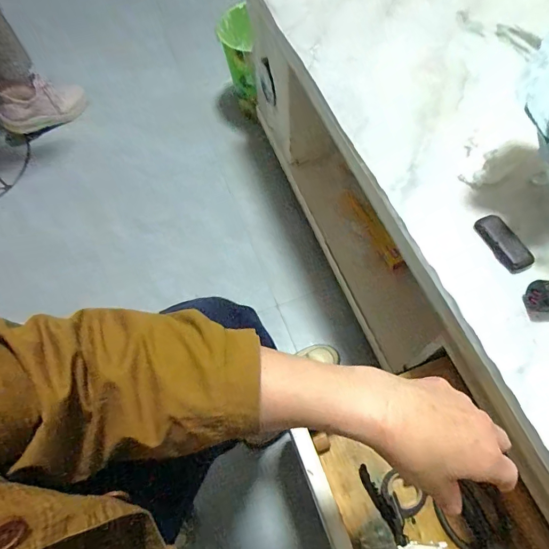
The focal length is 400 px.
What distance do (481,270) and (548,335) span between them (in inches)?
3.82

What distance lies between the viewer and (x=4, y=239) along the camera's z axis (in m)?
1.07

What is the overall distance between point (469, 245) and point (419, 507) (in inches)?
15.25

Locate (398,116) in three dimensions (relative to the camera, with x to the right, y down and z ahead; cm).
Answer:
(17.8, -22.5, 58.0)

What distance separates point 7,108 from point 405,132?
1083 mm

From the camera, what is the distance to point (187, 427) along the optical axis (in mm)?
266

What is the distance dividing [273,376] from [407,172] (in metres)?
0.37

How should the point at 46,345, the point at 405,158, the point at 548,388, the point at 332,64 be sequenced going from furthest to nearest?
the point at 332,64
the point at 405,158
the point at 548,388
the point at 46,345

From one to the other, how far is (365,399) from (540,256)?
341 millimetres

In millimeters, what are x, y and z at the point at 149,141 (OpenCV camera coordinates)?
(-358, -378, 1194)

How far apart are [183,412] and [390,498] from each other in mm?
452

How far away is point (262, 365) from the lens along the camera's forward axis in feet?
0.91

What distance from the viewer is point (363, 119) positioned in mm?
588

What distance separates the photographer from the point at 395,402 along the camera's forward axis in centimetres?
25.0

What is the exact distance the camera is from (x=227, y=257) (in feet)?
3.39

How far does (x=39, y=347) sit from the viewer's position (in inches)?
9.90

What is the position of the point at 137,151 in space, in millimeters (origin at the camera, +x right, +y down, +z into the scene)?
(-388, -347, 1182)

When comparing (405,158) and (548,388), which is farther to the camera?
(405,158)

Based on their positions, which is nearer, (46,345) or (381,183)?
(46,345)

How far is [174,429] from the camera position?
267mm

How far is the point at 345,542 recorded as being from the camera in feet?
1.47

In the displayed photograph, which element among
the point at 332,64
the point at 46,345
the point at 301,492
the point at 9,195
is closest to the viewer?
the point at 46,345

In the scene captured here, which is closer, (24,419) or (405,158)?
(24,419)
